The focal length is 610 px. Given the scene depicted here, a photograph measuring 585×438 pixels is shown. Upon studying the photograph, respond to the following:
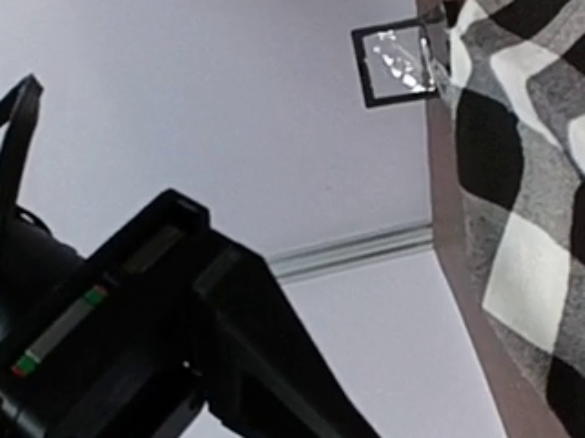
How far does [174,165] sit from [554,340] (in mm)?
542

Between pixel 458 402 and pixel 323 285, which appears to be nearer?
pixel 458 402

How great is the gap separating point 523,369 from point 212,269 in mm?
136

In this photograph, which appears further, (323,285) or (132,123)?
(323,285)

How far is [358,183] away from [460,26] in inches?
19.64

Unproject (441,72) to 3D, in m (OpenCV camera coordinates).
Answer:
(0.113, -0.114, 0.454)

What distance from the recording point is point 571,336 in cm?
19.8

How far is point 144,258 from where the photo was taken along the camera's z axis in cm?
15.6

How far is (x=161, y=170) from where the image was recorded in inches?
27.09

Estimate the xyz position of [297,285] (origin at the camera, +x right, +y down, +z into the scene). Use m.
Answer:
(0.007, 0.086, 0.792)

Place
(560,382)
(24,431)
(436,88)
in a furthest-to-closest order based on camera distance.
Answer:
(436,88)
(560,382)
(24,431)

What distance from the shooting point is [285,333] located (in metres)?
0.145

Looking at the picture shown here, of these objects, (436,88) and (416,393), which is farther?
(416,393)

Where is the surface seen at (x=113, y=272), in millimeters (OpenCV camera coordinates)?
(-44, 13, 148)

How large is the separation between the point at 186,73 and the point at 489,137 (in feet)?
1.414

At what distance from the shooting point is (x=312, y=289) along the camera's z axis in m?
0.784

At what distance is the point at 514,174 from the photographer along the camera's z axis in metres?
0.227

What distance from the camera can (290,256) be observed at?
2.630 feet

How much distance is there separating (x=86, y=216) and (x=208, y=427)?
0.294 meters

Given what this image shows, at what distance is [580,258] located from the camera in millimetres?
188

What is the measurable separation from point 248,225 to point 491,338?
33.6cm

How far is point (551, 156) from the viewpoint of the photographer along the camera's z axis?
197mm

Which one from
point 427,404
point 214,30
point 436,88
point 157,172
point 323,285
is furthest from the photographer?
point 323,285
